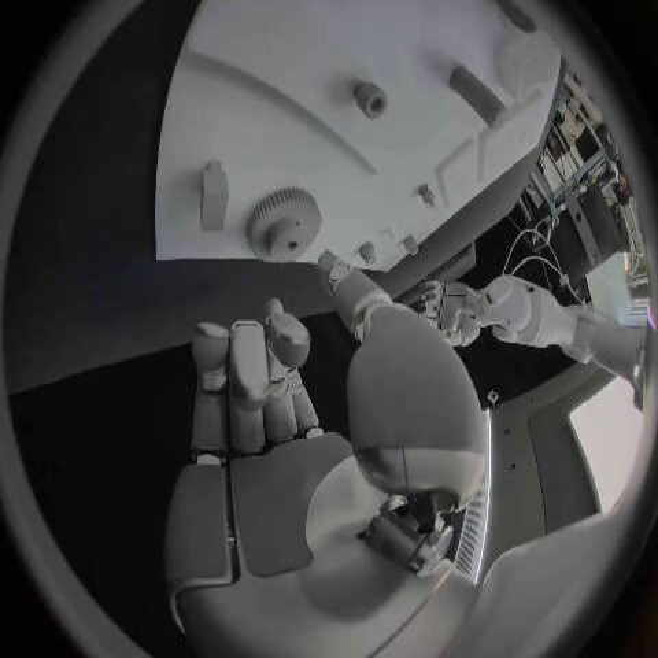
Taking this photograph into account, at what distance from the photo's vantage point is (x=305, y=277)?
0.263 meters

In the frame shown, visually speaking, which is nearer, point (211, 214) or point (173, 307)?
point (211, 214)

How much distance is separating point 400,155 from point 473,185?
197mm

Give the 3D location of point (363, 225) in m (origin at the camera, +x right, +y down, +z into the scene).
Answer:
(0.047, -0.098, 0.201)

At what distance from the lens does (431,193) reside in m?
0.170

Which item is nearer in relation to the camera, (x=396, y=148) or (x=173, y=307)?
(x=396, y=148)

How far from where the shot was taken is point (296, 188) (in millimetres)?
122

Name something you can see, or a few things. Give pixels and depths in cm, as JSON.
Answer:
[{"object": "gear", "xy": [284, 221], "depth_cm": 12.4}]

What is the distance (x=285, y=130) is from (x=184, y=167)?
60 millimetres

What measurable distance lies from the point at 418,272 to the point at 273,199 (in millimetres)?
587

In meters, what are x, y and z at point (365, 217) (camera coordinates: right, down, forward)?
(0.046, -0.100, 0.189)

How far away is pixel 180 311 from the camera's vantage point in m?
0.175

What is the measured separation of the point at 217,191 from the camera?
0.070 m

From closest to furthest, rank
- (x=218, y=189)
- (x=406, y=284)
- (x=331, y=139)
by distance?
1. (x=218, y=189)
2. (x=331, y=139)
3. (x=406, y=284)

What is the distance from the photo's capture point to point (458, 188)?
0.190 metres

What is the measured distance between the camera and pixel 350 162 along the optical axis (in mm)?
119

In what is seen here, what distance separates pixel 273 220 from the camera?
12.2 centimetres

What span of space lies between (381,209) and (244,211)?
0.481 feet
